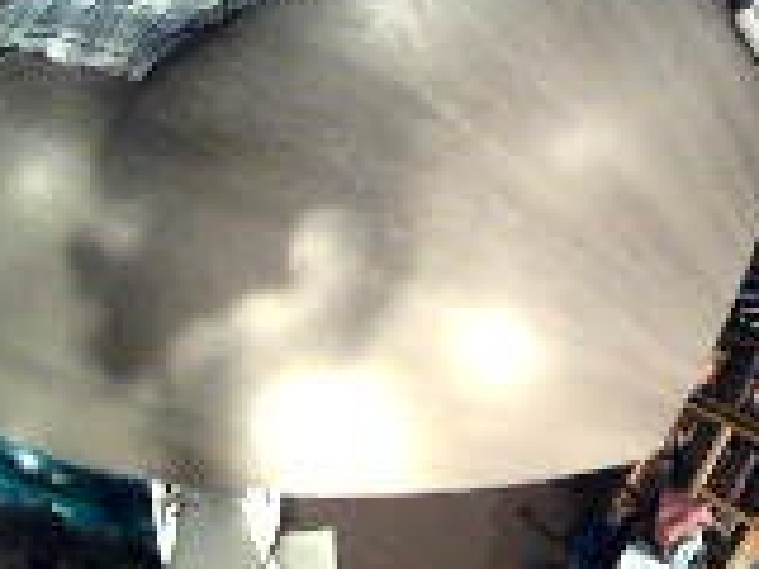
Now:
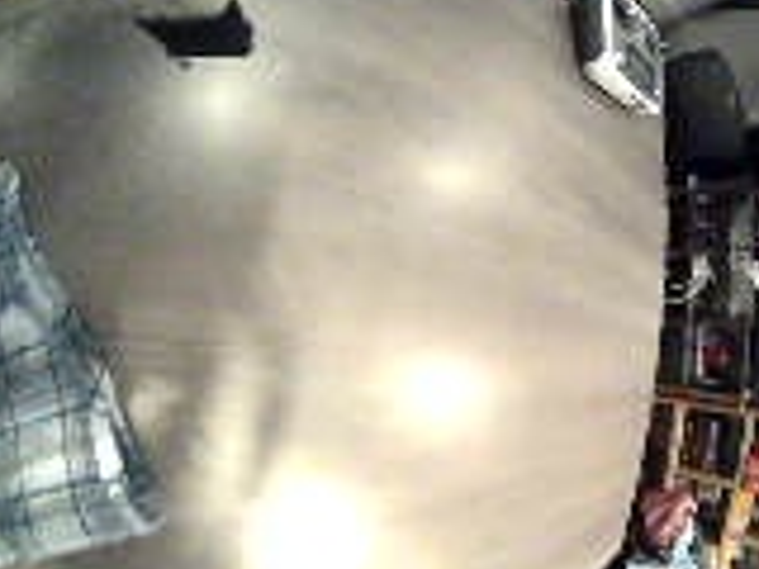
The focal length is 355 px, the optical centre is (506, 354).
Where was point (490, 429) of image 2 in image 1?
[605, 191]
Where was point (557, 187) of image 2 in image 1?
[696, 71]
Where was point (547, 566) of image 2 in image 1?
[597, 391]
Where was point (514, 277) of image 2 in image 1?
[653, 100]
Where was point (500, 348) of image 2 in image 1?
[630, 137]
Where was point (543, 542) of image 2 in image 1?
[603, 355]
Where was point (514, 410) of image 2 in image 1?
[625, 195]
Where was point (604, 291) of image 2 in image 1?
[714, 174]
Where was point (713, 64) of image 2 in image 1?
out of view
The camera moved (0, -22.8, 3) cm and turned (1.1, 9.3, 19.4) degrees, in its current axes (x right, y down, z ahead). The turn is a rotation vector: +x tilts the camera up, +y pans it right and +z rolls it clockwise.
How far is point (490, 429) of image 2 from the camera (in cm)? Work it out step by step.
Match in image 1: (605, 191)
Lens distortion: too large to triangulate
Depth ~ 29.8 cm
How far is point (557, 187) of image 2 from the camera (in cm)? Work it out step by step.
Match in image 1: (696, 71)
Lens distortion: too large to triangulate
Depth ~ 33.5 cm
